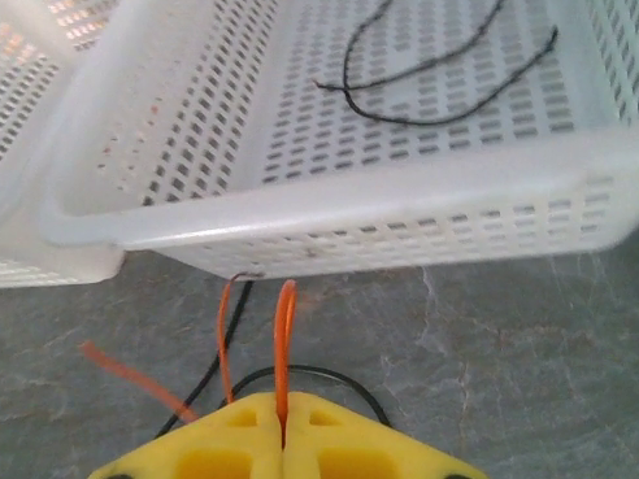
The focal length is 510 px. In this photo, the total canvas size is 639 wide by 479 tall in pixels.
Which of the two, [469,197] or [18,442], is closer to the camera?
[469,197]

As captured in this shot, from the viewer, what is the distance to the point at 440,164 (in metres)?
0.135

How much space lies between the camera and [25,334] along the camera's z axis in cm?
32.9

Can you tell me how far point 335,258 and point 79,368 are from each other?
0.586 ft

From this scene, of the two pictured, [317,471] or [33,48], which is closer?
[317,471]

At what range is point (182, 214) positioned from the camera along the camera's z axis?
16.3 centimetres

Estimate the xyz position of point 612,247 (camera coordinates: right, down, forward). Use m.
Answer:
(0.121, 0.003, 0.217)

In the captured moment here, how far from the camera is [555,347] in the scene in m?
0.204

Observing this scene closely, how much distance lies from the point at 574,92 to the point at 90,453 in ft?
1.008

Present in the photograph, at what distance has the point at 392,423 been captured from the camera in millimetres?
211

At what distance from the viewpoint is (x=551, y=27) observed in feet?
0.940

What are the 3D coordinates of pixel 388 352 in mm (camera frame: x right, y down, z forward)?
(30, 50, 228)

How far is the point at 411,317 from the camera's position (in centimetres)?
23.4

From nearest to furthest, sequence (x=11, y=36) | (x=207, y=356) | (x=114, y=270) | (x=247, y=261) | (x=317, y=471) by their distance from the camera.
(x=317, y=471), (x=247, y=261), (x=207, y=356), (x=114, y=270), (x=11, y=36)

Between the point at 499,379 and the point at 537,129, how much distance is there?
124 millimetres

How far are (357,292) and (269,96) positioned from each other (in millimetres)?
168

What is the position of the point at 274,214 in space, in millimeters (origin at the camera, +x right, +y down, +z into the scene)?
(-13, -7, 148)

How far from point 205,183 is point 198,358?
96 mm

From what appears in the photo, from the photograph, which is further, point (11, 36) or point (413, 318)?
point (11, 36)

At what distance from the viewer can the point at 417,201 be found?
133 mm

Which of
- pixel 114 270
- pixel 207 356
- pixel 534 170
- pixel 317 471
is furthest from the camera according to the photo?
pixel 114 270

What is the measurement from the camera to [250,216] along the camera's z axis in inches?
5.95

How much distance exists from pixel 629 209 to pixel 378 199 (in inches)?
3.48
